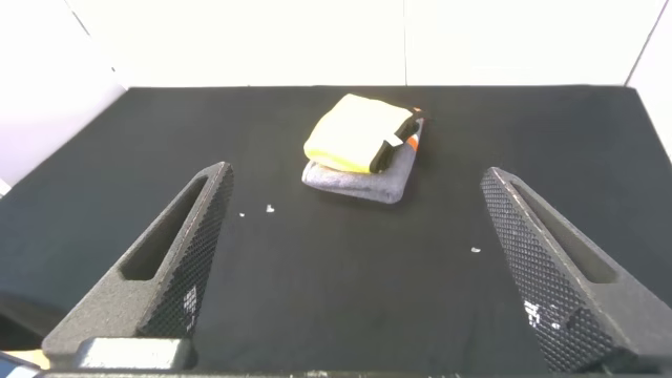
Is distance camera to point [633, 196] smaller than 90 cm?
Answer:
yep
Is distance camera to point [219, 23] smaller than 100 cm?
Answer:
yep
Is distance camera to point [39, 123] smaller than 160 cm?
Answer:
yep
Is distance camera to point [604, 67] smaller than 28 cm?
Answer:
nope
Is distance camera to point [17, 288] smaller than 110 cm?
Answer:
yep
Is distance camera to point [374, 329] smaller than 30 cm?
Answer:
nope
